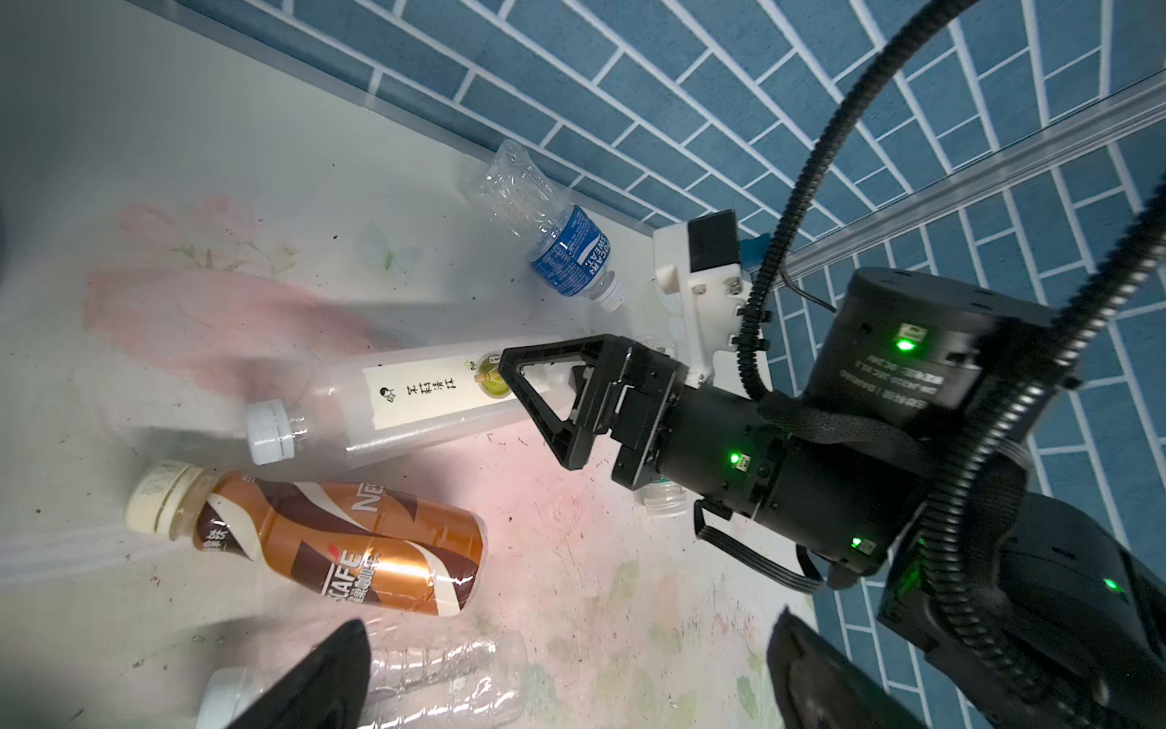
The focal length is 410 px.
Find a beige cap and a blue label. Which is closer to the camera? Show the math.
Beige cap: pixel (160, 492), depth: about 18.8 cm
Blue label: pixel (572, 259), depth: about 35.8 cm
Depths: 18.8 < 35.8
Closer: beige cap
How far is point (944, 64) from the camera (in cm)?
37.7
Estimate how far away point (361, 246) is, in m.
0.299
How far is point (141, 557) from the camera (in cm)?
20.3
